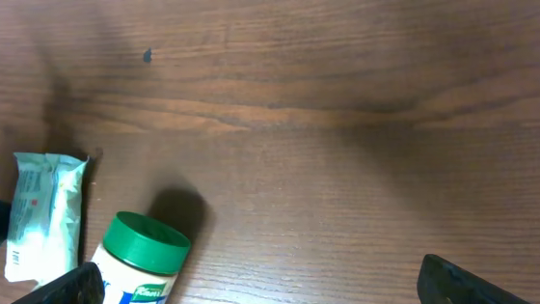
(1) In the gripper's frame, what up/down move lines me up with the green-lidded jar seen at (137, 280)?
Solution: 9.3 centimeters down.
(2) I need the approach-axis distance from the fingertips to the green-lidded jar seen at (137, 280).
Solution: 10.0 centimeters.
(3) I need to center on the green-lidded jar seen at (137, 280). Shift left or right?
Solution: Left.
